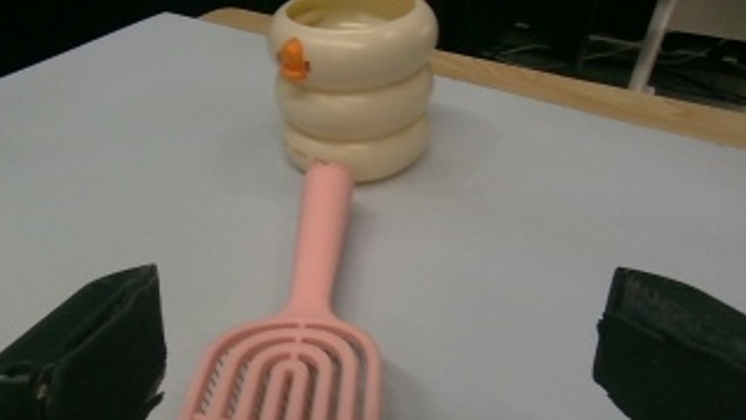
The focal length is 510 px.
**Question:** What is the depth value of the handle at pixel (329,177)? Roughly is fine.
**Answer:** 29 cm

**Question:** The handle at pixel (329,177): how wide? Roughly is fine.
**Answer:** 2 cm

